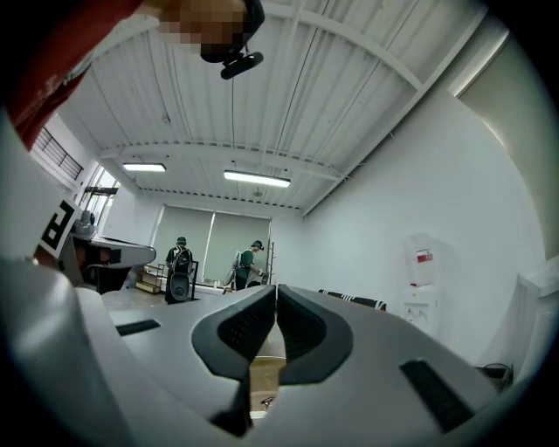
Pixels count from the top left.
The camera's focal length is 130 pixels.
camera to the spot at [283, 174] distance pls I'd estimate 271.7 cm.
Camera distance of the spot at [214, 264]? It's about 347.0 cm away.
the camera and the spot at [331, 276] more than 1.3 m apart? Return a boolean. true
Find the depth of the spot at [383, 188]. Around 151.2 cm.
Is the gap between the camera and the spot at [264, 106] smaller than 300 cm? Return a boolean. true
